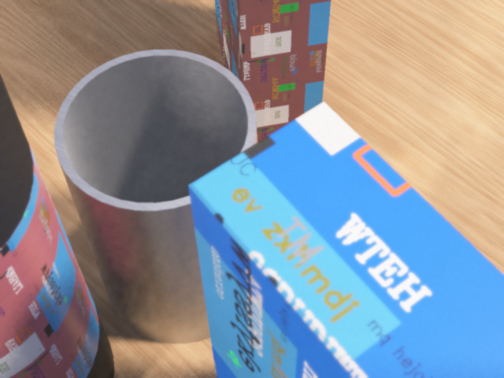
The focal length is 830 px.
How far is the point at x=252, y=152 away from the mug at pixel x=150, y=157?
1: 173 millimeters
2: 104 millimeters

1

So which is further, the point at x=500, y=345 or the mug at pixel x=150, y=157?
1: the mug at pixel x=150, y=157
2: the point at x=500, y=345

1

Tell me the distance between the point at x=269, y=97 and the point at x=293, y=169.
1: 206 millimeters
2: 130 millimeters

1

Estimate how far the point at x=500, y=345 lies from the point at x=150, y=340 in the physical scene.
1: 68 millimeters
2: 37 millimeters
3: 124 millimeters
4: 225 millimeters

4

Which is nearer in depth, the point at x=269, y=97 or the point at x=252, y=152?
1: the point at x=252, y=152
2: the point at x=269, y=97

1

distance camera the point at x=273, y=0
1: 668 millimeters
2: 177 millimeters
3: 344 millimeters

3

How far is the point at x=150, y=340 from me, looking through this camera?
1: 758 millimeters
2: 370 millimeters

2

